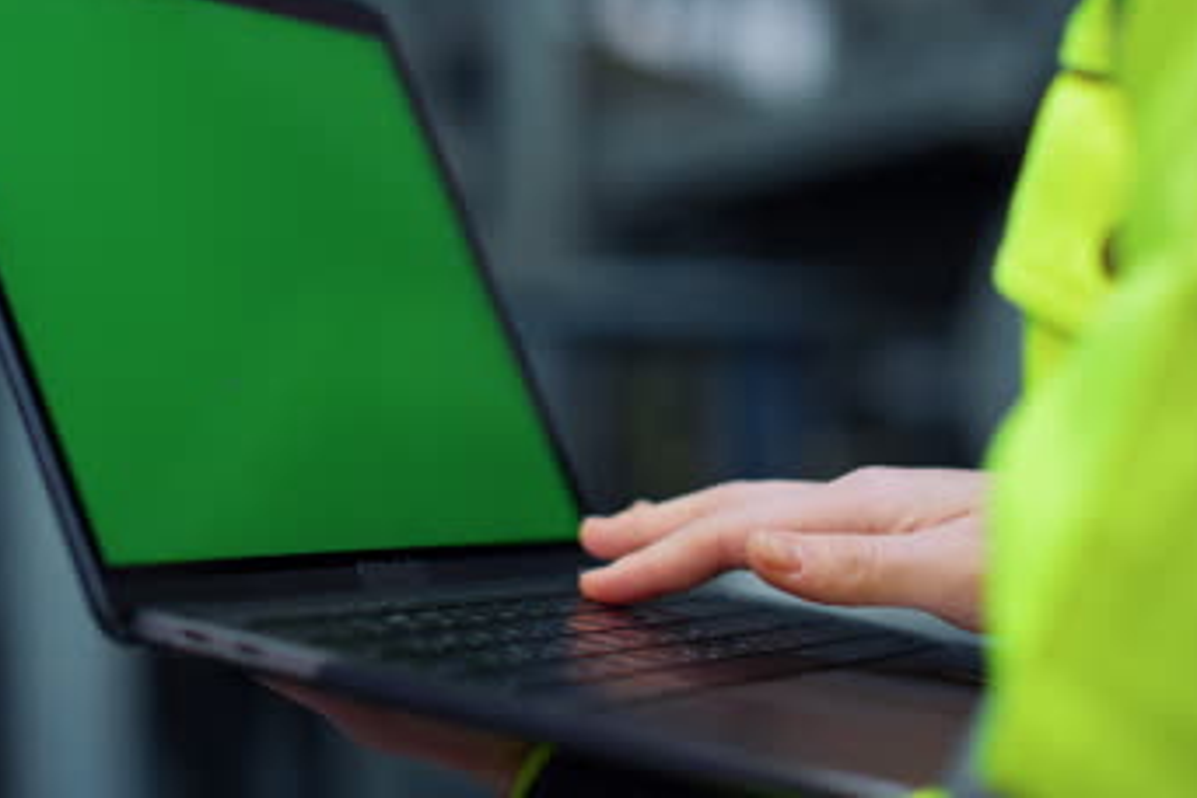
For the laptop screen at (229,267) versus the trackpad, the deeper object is the laptop screen.
